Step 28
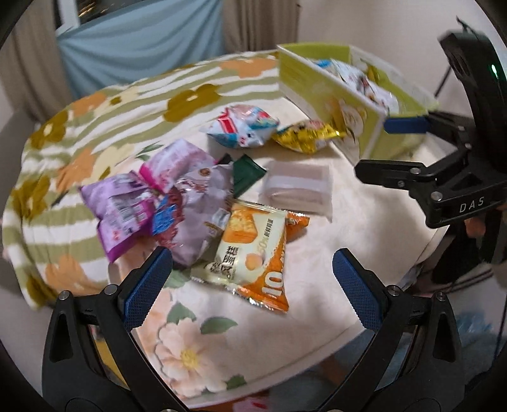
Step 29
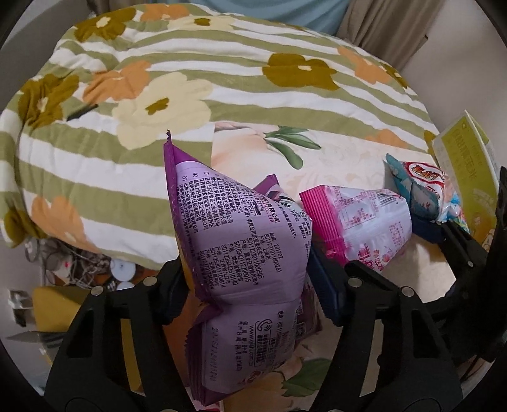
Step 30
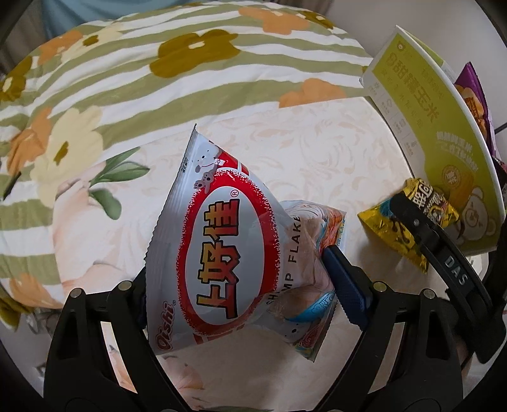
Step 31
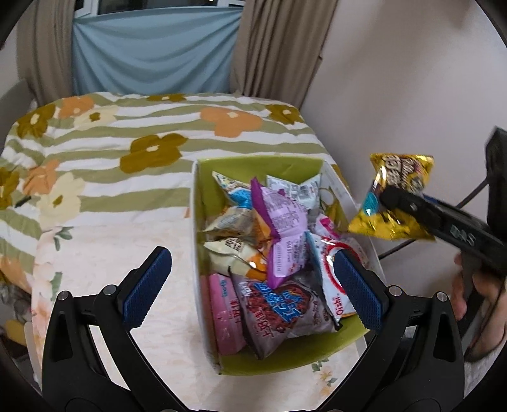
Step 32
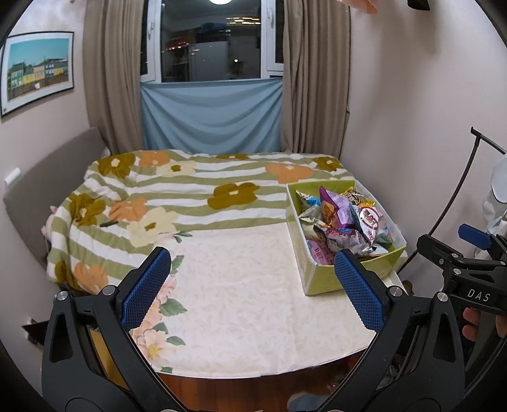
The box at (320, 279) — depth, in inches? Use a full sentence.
Seen from the camera, the box at (320, 279) lies at a depth of 15.5 inches.
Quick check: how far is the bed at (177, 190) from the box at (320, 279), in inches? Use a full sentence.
Taking depth into account, the bed at (177, 190) and the box at (320, 279) are 39.2 inches apart.
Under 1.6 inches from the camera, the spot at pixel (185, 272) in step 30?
No
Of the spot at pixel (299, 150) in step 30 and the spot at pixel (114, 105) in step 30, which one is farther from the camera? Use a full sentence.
Of the two, the spot at pixel (114, 105) in step 30 and the spot at pixel (299, 150) in step 30, the farther is the spot at pixel (114, 105) in step 30.
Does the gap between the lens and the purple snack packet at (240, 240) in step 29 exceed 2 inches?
Yes
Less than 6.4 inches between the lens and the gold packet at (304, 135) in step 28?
No
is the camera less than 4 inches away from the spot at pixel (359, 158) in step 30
No
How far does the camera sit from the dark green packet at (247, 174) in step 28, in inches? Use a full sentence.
The camera sees the dark green packet at (247, 174) in step 28 at a depth of 12.0 inches.
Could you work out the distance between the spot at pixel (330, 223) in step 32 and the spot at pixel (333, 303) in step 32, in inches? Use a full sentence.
The distance of the spot at pixel (330, 223) in step 32 from the spot at pixel (333, 303) in step 32 is about 8.7 inches.
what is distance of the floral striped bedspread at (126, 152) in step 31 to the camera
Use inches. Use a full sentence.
The depth of the floral striped bedspread at (126, 152) in step 31 is 28.0 inches.
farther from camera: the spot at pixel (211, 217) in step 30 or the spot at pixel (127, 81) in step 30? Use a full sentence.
Ranking the spot at pixel (211, 217) in step 30 and the spot at pixel (127, 81) in step 30 by depth, the farther comes out as the spot at pixel (127, 81) in step 30.
